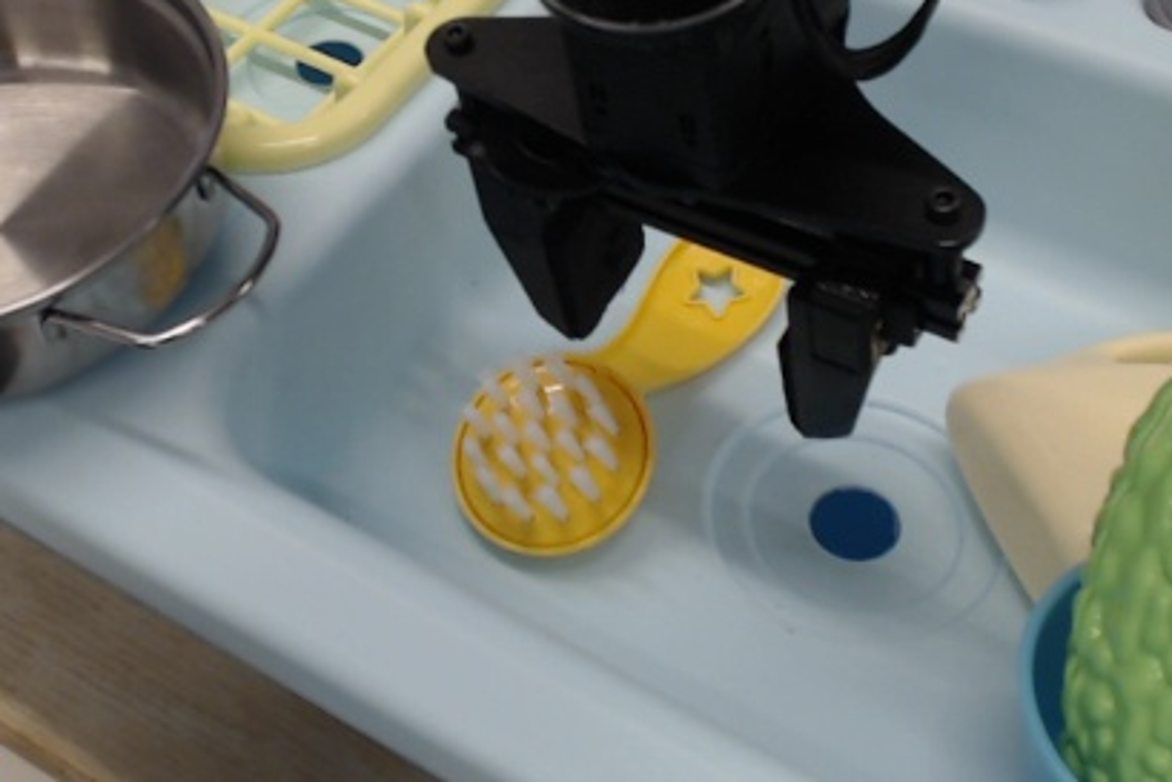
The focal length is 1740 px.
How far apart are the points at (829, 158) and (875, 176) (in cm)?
0.8
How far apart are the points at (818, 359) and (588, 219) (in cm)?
5.7
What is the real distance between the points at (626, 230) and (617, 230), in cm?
0.4
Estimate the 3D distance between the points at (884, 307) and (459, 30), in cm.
8.9
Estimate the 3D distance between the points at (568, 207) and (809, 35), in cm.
6.0
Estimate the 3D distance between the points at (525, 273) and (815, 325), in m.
0.066
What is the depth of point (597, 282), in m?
0.342
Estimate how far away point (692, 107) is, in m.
0.263
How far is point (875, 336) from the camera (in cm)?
28.4
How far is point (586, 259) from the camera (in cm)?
33.4
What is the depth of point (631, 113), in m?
0.273
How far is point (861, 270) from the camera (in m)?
0.280
